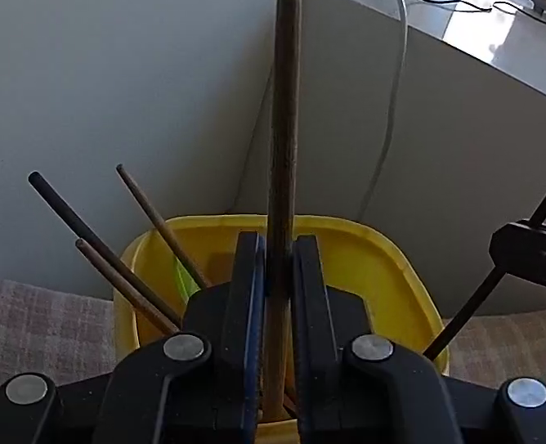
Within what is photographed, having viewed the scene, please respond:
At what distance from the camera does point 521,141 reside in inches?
16.97

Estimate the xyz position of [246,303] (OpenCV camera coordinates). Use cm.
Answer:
(-0.5, 1.6, 9.5)

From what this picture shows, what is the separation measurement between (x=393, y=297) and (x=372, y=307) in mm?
16

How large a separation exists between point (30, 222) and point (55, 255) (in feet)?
0.18

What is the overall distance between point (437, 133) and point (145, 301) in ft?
1.20

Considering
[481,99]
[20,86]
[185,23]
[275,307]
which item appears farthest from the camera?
[481,99]

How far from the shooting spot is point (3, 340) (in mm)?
295

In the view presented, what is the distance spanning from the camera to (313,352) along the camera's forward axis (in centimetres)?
8.6

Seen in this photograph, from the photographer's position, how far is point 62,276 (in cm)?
40.1

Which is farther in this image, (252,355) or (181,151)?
(181,151)

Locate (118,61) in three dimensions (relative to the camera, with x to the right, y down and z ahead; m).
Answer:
(-0.105, -0.105, 0.317)

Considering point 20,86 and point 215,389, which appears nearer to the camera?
point 215,389

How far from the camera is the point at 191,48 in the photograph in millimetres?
382

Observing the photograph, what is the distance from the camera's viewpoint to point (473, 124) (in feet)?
1.47

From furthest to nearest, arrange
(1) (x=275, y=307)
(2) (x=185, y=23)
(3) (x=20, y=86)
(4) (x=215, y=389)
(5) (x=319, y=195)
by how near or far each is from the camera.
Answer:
(5) (x=319, y=195) → (2) (x=185, y=23) → (3) (x=20, y=86) → (1) (x=275, y=307) → (4) (x=215, y=389)

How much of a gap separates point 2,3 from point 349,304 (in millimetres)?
225

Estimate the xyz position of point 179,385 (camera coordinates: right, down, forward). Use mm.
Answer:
(-15, 27, 78)

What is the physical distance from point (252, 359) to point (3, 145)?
9.93 inches

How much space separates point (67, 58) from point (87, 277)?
224mm

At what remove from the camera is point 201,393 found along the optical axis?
0.256 ft

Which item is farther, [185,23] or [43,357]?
[185,23]

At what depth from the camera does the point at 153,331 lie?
199 millimetres

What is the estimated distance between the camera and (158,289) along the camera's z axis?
0.22m
